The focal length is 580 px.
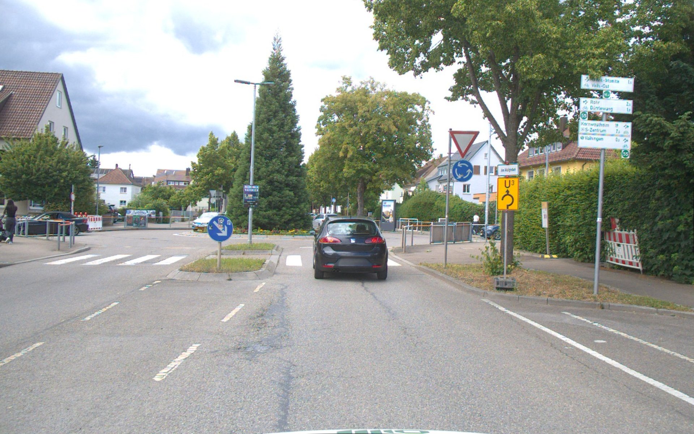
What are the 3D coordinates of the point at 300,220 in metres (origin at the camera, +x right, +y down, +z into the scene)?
(-3.33, 0.42, 37.38)

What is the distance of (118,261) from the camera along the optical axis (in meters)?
17.8

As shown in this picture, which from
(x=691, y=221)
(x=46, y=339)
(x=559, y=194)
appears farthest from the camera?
(x=559, y=194)

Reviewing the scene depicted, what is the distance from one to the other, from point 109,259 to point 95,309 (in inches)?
383

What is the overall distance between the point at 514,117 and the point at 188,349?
967cm

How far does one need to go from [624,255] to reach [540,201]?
5397 mm

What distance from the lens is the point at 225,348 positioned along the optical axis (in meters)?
6.66

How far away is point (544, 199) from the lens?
20.8 m

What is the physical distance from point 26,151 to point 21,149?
23.5 inches

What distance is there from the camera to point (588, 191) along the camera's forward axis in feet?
57.3

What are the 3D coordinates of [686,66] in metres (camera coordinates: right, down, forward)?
(6.66, -2.79, 11.64)

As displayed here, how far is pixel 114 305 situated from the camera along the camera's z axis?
30.7ft

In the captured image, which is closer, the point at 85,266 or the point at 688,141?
the point at 688,141

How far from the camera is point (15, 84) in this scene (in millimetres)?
50839

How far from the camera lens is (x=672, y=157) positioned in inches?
456

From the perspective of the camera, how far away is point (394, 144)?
220ft

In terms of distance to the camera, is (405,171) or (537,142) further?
(405,171)

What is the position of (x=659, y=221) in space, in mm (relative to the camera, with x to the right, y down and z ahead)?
(6974, 184, 13247)

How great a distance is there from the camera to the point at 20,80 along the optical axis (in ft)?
168

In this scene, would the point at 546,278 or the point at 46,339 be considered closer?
the point at 46,339

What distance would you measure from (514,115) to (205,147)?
5411 cm

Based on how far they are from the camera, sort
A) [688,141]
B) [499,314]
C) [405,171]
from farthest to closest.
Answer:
[405,171], [688,141], [499,314]

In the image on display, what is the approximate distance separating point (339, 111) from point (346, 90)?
2.15m
